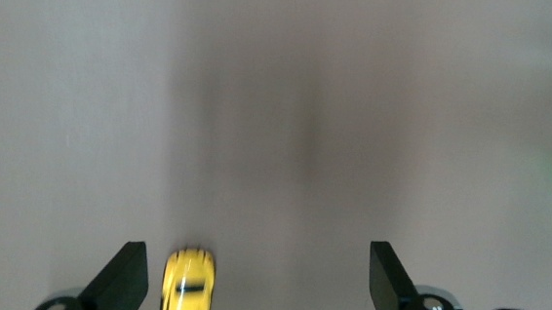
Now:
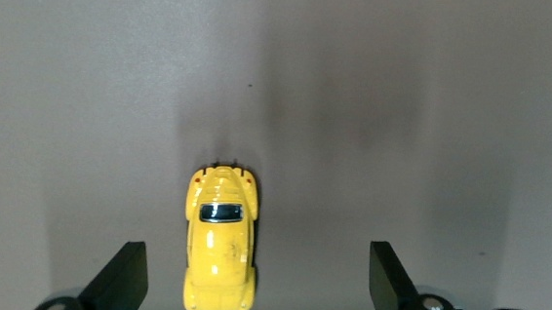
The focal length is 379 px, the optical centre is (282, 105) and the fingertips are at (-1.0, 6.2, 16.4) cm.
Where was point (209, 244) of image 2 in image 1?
out of view
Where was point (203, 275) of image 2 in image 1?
out of view
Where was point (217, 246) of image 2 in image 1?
out of view
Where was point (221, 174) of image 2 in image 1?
[190, 256]
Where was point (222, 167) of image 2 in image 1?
[191, 249]
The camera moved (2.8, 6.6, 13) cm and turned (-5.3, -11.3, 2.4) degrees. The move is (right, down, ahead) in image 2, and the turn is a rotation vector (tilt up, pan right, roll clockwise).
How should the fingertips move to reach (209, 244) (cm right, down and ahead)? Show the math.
In image 1: out of view, so can't triangulate
Depth ≈ 22.6 cm
Right of the camera = (x − centre x) × depth / focal length = (209 − 282) × 22.6 / 379 = -4.4 cm
Down from the camera = (y − centre y) × depth / focal length = (244 − 105) × 22.6 / 379 = 8.3 cm
Offset = (right, down, depth) − fingertips = (-4.4, 8.3, 22.6) − (-1.0, 6.2, 16.4) = (-3.4, 2.1, 6.2) cm
Between the fingers? no
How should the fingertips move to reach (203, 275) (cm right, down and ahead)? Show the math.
In image 1: out of view, so can't triangulate
Depth ≈ 22.9 cm
Right of the camera = (x − centre x) × depth / focal length = (203 − 282) × 22.9 / 379 = -4.8 cm
Down from the camera = (y − centre y) × depth / focal length = (275 − 105) × 22.9 / 379 = 10.3 cm
Offset = (right, down, depth) − fingertips = (-4.8, 10.3, 22.9) − (-1.0, 6.2, 16.4) = (-3.8, 4.1, 6.5) cm
Between the fingers? no
